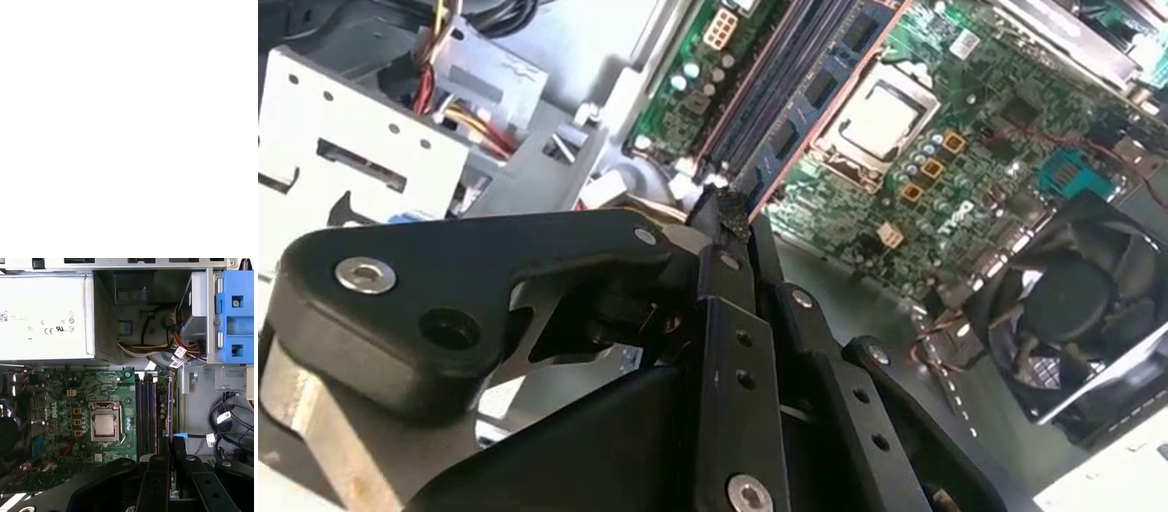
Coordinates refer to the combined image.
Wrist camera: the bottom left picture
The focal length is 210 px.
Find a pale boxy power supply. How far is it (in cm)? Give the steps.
Position in the image: (35, 316)
Edge pixels: (53, 272), (53, 359)
Span in pixels = 359 - 272 = 87 px
True span: about 7.9 cm
Distance from the camera = focal length * true span / span in pixels = 210 * 7.9 / 87 = 19.1 cm
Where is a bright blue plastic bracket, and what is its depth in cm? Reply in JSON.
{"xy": [242, 316], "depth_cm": 18.5}
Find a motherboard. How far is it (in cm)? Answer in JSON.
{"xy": [64, 411], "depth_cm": 34.4}
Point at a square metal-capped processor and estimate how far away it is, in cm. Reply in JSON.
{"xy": [105, 425], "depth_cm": 34.0}
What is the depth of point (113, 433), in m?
0.342
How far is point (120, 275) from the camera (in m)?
0.191
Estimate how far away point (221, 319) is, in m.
0.191
